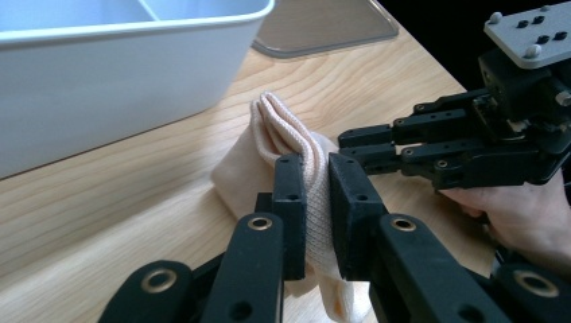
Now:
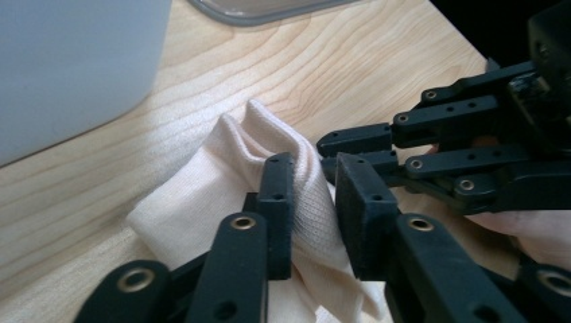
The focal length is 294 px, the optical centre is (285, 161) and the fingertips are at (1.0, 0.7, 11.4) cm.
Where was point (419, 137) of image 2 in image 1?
[412, 137]
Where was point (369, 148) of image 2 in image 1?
[376, 141]
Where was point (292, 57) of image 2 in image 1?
[316, 81]
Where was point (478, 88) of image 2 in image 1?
[453, 103]
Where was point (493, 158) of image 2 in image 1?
[461, 146]
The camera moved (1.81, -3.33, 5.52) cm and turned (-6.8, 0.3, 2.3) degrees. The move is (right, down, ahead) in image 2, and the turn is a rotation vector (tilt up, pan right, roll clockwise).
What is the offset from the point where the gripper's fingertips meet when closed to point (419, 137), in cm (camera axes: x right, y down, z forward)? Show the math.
Match in image 1: (412, 137)
Lens distortion: small
Corrected for the turn = (412, 137) rotated by (6.8, -0.3, -2.3) degrees = (411, 96)
Shift in y = 96 - 137 = -41 px
Pixels from centre = 96 - 161 = -65 px
Depth = (focal length * move down - pixels from centre * move ahead) / shift = (294 * (-3.33) - (-65) * 5.52) / (-41) = (-979.02 - (-358.8)) / (-41) = -620.22 / (-41) = 15.1 cm
Right of the camera = (x - centre x) * depth / focal length = (419 - 285) * 15.1 / 294 = 6.9 cm
Down from the camera = (y - centre y) * depth / focal length = (137 - 161) * 15.1 / 294 = -1.2 cm
Offset = (right, down, depth) - fingertips = (6.9, -1.2, 15.1) - (1.0, 0.7, 11.4) = (5.9, -1.9, 3.7) cm
Would the fingertips close on that exact spot? no
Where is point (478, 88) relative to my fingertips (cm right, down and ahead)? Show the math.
Match in image 1: (453, 103)
Lens distortion: small
Corrected for the turn = (453, 103) rotated by (6.8, -0.3, -2.3) degrees = (453, 59)
Shift in y = 59 - 88 = -29 px
Pixels from centre = 59 - 161 = -102 px
Depth = (focal length * move down - pixels from centre * move ahead) / shift = (294 * (-3.33) - (-102) * 5.52) / (-29) = (-979.02 - (-563.04)) / (-29) = -415.98 / (-29) = 14.3 cm
Right of the camera = (x - centre x) * depth / focal length = (478 - 285) * 14.3 / 294 = 9.4 cm
Down from the camera = (y - centre y) * depth / focal length = (88 - 161) * 14.3 / 294 = -3.6 cm
Offset = (right, down, depth) - fingertips = (9.4, -3.6, 14.3) - (1.0, 0.7, 11.4) = (8.4, -4.3, 2.9) cm
Would the fingertips close on that exact spot? no
